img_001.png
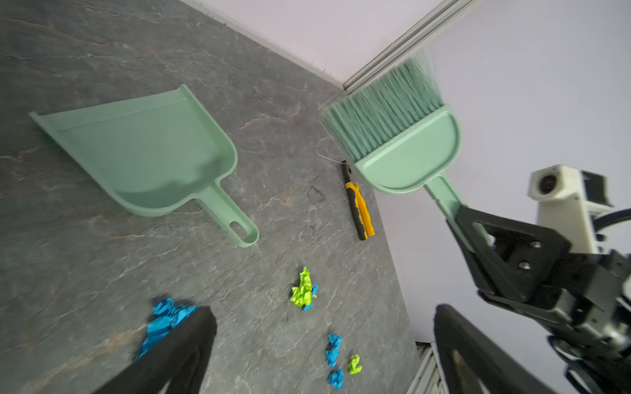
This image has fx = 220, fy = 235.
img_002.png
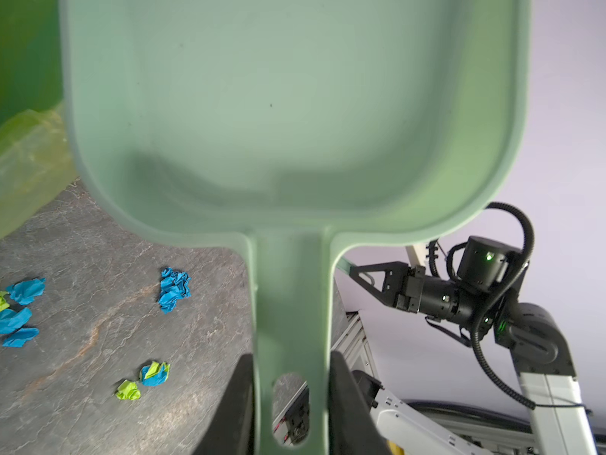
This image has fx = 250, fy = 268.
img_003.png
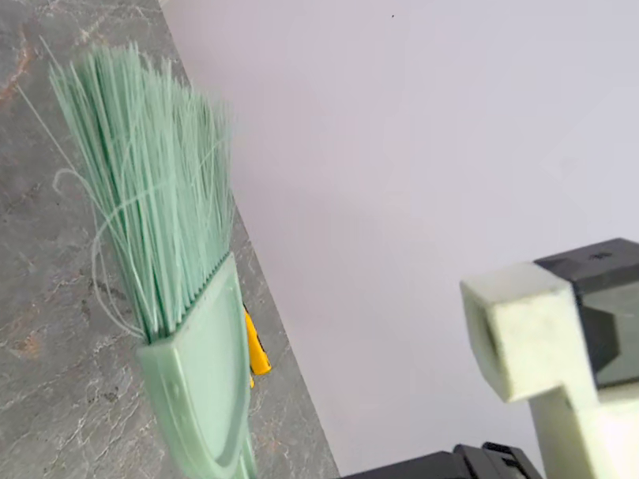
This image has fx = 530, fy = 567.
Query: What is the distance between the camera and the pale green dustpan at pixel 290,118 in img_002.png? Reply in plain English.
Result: The distance from the camera to the pale green dustpan at pixel 290,118 in img_002.png is 95 mm.
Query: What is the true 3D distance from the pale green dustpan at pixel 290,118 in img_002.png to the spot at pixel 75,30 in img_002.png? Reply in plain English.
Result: As the crow flies, the pale green dustpan at pixel 290,118 in img_002.png to the spot at pixel 75,30 in img_002.png is 71 mm.
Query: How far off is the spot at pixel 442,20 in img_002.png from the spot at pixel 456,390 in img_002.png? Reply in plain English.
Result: In the real scene, the spot at pixel 456,390 in img_002.png and the spot at pixel 442,20 in img_002.png are separated by 912 mm, point to point.
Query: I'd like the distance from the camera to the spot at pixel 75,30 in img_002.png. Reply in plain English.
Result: The depth of the spot at pixel 75,30 in img_002.png is 73 mm.
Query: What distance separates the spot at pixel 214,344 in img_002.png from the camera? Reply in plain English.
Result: The estimated depth of the spot at pixel 214,344 in img_002.png from the camera is 428 mm.
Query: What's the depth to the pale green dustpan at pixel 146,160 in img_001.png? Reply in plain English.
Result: The pale green dustpan at pixel 146,160 in img_001.png sits 245 mm from the camera.
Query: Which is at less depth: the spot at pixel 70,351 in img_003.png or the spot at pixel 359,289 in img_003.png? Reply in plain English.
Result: Looking at the spot at pixel 70,351 in img_003.png and the spot at pixel 359,289 in img_003.png, what sits nearer the lens is the spot at pixel 70,351 in img_003.png.
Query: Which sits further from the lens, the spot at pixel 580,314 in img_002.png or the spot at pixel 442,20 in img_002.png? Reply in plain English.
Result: When the spot at pixel 442,20 in img_002.png and the spot at pixel 580,314 in img_002.png are compared by camera distance, the farther is the spot at pixel 580,314 in img_002.png.
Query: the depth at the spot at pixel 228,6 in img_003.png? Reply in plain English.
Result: From the lens, the spot at pixel 228,6 in img_003.png is about 605 mm away.
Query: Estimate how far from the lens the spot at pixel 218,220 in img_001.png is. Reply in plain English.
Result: Relative to the camera, the spot at pixel 218,220 in img_001.png sits at a depth of 256 mm.
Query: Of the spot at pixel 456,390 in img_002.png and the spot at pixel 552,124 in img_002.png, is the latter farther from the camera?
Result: No
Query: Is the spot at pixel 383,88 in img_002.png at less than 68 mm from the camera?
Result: No
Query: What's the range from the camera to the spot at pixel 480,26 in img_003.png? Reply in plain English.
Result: Seen from the camera, the spot at pixel 480,26 in img_003.png lies at a depth of 554 mm.
